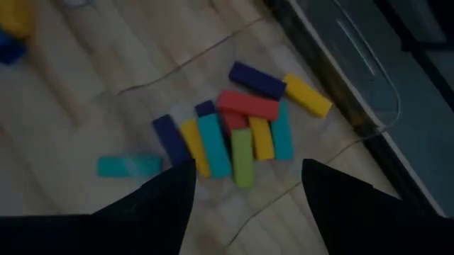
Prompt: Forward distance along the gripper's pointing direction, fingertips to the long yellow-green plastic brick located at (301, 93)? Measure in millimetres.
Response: The axial distance from the jaws to the long yellow-green plastic brick located at (301, 93) is 207 mm.

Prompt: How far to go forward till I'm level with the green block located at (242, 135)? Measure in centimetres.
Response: Along the tool axis, the green block located at (242, 135) sits beyond the tool tip by 16.2 cm.

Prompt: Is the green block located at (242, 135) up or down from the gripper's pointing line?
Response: To aim directly at the green block located at (242, 135), the end effector must shift, in its own frame, down.

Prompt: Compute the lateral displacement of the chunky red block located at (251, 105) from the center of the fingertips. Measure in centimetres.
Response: The side-to-side move that centers the gripper on the chunky red block located at (251, 105) is 1.7 cm to the right.

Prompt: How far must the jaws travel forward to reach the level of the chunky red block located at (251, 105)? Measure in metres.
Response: Ignoring sideways offset, the chunky red block located at (251, 105) is ahead of the fingertips along the gripper's axis by 0.182 m.

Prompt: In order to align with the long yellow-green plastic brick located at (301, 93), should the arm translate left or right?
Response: Relative to my fingers, the long yellow-green plastic brick located at (301, 93) is on my right.

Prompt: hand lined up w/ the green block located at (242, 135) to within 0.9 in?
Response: no

